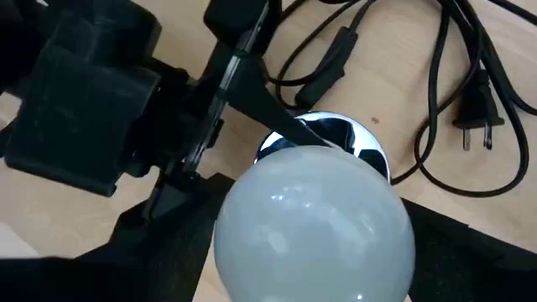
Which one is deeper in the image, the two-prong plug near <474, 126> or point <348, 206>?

two-prong plug near <474, 126>

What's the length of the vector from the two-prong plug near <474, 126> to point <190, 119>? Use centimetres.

19.2

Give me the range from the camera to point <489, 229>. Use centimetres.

19.5

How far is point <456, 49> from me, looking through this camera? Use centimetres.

19.3

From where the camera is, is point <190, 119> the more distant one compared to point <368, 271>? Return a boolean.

true

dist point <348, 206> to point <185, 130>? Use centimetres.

10.6

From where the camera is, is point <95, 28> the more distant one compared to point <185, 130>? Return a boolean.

false

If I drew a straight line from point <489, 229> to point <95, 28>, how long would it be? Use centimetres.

26.0

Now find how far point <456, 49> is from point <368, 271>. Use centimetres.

19.2

